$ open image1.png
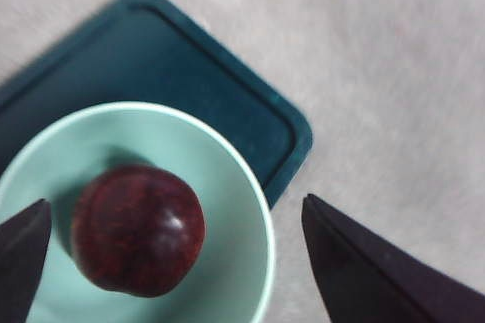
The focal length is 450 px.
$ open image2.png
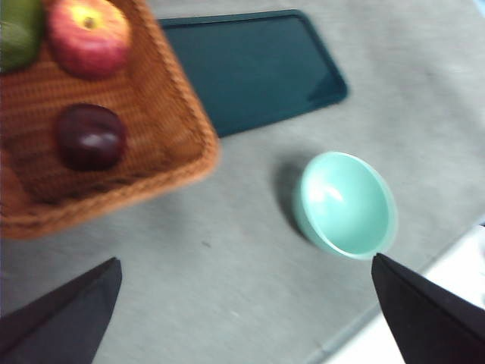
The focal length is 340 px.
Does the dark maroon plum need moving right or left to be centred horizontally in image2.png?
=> right
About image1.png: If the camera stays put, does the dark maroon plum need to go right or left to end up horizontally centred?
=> right
